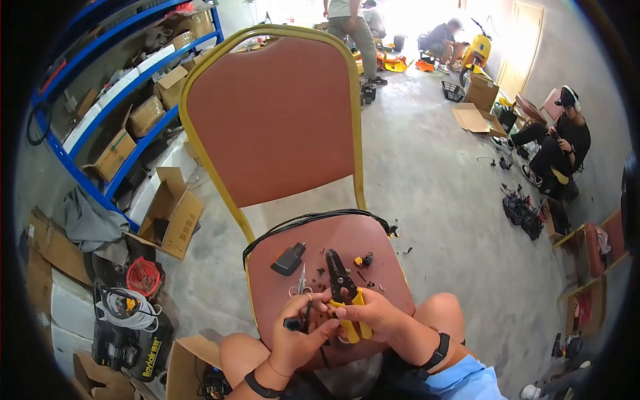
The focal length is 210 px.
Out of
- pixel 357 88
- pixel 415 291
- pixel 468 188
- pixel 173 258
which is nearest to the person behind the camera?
pixel 357 88

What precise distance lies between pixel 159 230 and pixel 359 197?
4.475 feet

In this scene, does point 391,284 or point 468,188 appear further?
point 468,188

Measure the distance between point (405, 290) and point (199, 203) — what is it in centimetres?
120.4

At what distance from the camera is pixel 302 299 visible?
261 mm

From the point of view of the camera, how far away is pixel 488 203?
3.321 ft

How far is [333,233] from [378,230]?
121 mm

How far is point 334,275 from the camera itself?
297mm

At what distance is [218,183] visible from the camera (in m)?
0.460

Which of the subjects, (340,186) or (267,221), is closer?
(267,221)

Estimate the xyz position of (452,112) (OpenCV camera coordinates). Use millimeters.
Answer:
(1246, -891, 1579)

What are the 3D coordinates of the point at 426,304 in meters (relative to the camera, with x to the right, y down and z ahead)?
(0.226, 0.227, 0.377)

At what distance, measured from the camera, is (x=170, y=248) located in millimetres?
882

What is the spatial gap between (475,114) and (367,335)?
2.169 meters

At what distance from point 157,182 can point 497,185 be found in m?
2.274

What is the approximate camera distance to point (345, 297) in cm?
29.8

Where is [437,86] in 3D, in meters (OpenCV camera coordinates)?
(1.413, -1.480, 1.993)

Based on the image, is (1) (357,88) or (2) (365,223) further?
(2) (365,223)

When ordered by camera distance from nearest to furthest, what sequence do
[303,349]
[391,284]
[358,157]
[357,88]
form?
1. [303,349]
2. [357,88]
3. [391,284]
4. [358,157]

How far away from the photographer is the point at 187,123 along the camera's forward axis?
1.102 feet

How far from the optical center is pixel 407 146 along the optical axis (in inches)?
50.87

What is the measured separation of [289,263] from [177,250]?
2.969 ft

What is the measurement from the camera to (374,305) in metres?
0.273
